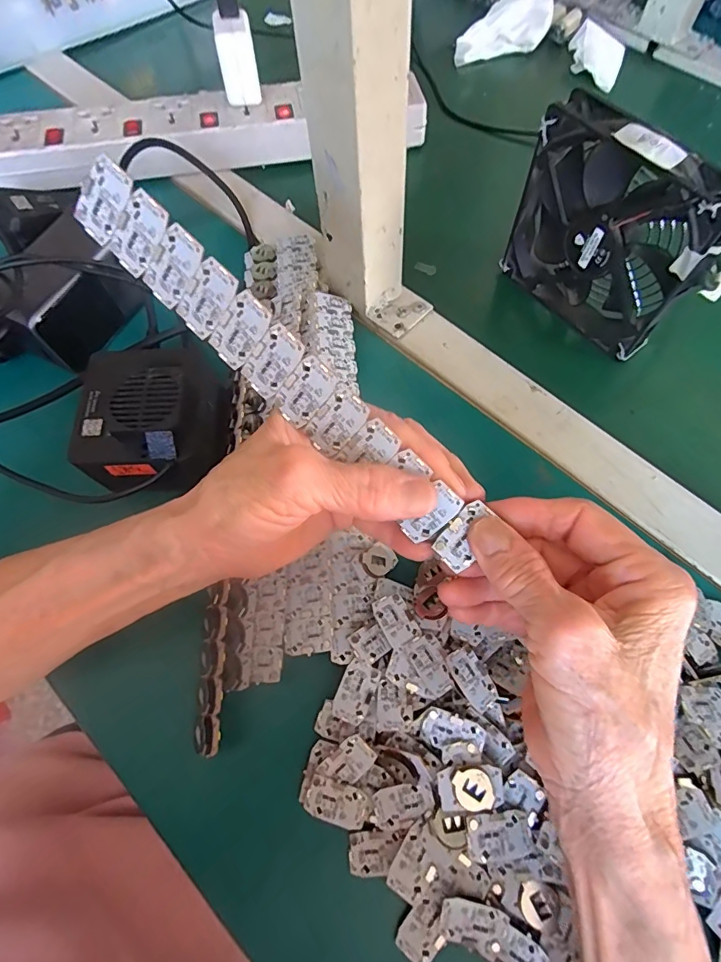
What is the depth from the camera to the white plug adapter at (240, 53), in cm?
37.6
